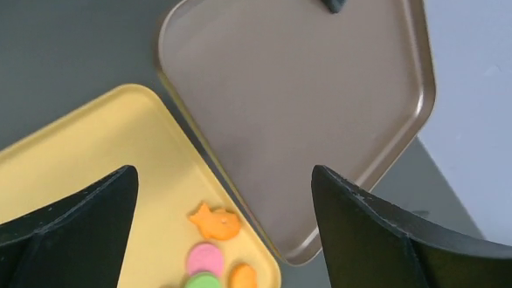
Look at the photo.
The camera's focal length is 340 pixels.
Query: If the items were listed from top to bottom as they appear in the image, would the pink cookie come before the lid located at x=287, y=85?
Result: No.
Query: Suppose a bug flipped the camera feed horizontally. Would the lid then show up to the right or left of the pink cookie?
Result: Left.
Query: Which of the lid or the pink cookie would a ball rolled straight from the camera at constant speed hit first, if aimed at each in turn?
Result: The lid.
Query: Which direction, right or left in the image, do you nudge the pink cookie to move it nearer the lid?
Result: Right.
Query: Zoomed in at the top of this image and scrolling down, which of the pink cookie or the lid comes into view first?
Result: The lid.
